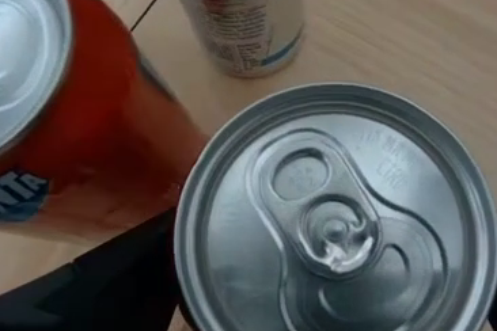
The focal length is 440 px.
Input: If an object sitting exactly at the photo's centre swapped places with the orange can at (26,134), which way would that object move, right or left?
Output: left
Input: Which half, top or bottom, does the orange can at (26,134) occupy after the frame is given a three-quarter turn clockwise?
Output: bottom
